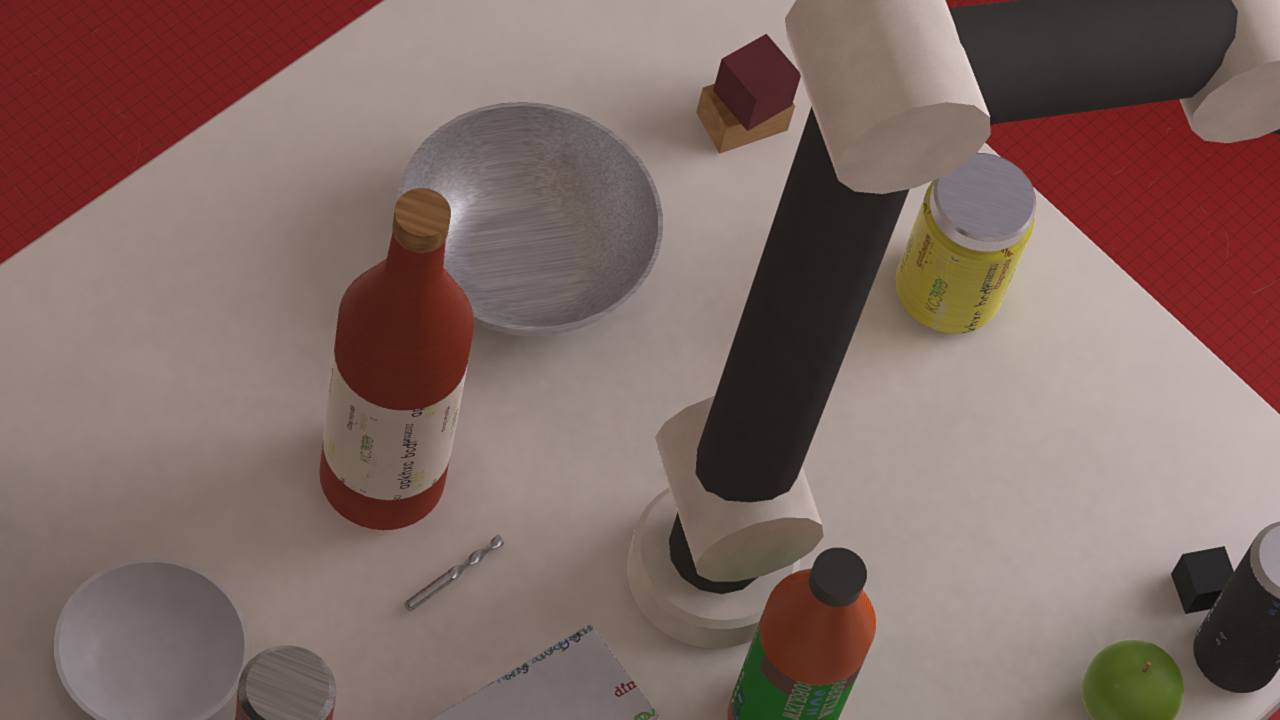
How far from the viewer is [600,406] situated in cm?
224.0

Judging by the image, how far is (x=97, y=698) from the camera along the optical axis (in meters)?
2.09

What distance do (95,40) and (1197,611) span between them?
1.46 meters

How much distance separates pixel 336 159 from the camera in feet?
7.55

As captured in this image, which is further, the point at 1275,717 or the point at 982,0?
the point at 982,0

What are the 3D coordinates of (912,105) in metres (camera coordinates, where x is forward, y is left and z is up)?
(1.678, -0.125, 0.117)

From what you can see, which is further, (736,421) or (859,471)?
(859,471)

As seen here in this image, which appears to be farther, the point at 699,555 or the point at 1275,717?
the point at 1275,717

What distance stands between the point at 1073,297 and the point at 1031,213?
0.13 metres

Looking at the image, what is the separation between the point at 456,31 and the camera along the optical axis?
7.747 ft

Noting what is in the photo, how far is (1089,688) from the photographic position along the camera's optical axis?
2.15 m

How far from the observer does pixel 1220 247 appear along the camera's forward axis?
3.39m

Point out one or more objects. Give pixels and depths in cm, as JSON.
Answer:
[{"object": "cube", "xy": [1201, 578], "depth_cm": 220.5}, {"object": "bottle", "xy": [397, 375], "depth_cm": 201.7}]

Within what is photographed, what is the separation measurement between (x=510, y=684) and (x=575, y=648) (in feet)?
0.14

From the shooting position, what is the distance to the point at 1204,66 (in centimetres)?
182.4

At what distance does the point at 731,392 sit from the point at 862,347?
0.33m

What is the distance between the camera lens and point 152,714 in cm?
209.6

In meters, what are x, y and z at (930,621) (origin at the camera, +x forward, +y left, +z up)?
(2.198, -0.174, -0.157)
